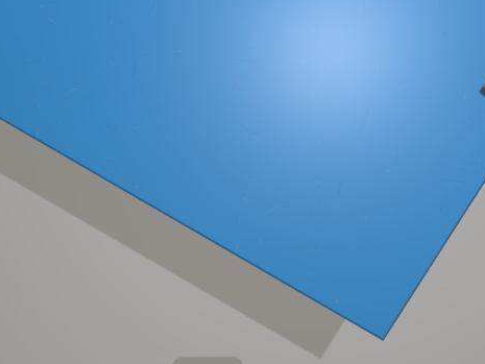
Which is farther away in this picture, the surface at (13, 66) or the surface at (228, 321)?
surface at (228, 321)
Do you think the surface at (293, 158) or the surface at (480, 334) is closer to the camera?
surface at (293, 158)
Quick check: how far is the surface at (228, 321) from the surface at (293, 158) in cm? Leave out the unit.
85.7
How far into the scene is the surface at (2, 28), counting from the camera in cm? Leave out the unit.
35.5
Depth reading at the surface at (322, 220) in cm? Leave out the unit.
34.3
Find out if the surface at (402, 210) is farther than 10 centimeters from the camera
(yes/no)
Yes.
